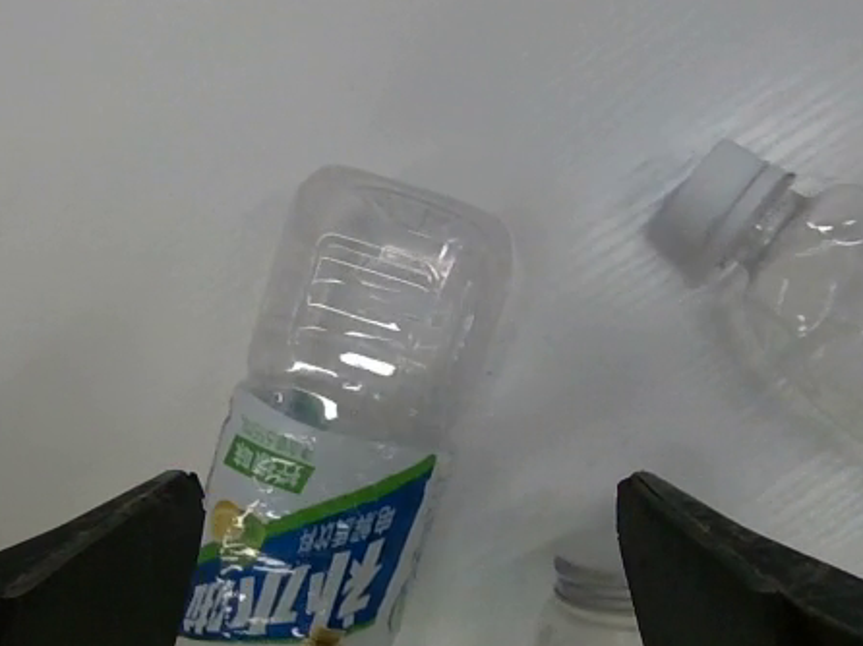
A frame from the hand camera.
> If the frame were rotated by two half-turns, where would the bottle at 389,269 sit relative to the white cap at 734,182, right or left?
Left.
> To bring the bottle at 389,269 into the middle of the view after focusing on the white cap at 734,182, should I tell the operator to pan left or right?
Left.
